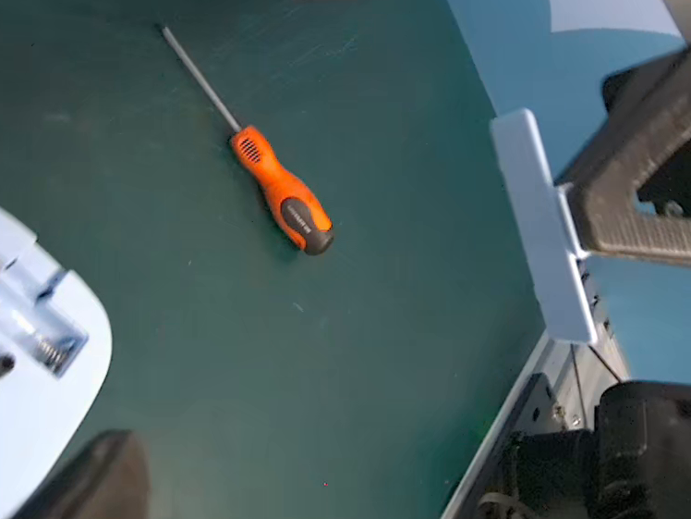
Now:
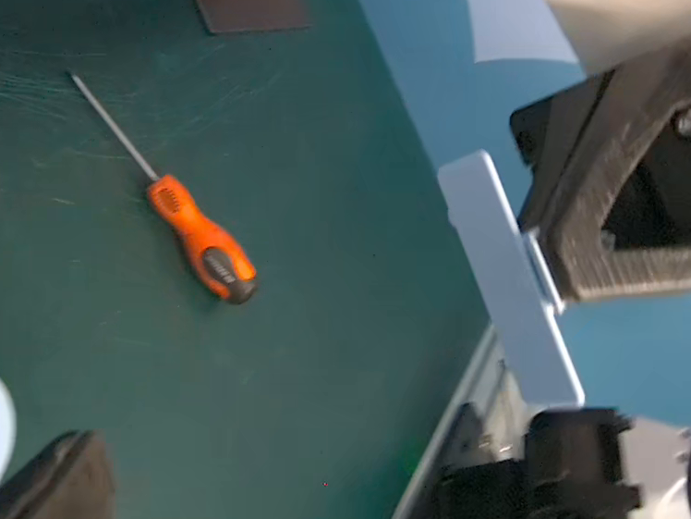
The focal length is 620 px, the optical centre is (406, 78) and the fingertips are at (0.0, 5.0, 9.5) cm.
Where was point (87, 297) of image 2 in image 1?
[175, 236]
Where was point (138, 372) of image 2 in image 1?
[221, 311]
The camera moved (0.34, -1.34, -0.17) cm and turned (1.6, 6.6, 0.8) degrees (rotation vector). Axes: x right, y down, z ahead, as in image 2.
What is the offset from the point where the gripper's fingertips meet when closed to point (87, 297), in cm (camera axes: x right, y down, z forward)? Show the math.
Match in image 1: (175, 236)
Lens distortion: small, but non-square pixels can throw off triangulation
Estimated depth ≈ 29.3 cm
Right of the camera ≈ -15.0 cm
Down from the camera ≈ 9.6 cm
From the fingertips = (right, down, depth) - fingertips = (-15.0, 9.6, 29.3) - (0.0, 5.0, 9.5) = (-15.0, 4.6, 19.8) cm
Would the fingertips close on that exact spot? no
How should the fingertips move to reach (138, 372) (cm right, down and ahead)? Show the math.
Match in image 1: (221, 311)
Lens distortion: small, but non-square pixels can throw off triangulation
Estimated depth ≈ 30.0 cm
Right of the camera ≈ -12.9 cm
Down from the camera ≈ 13.2 cm
From the fingertips = (right, down, depth) - fingertips = (-12.9, 13.2, 30.0) - (0.0, 5.0, 9.5) = (-12.9, 8.2, 20.5) cm
Would the fingertips close on that exact spot? no
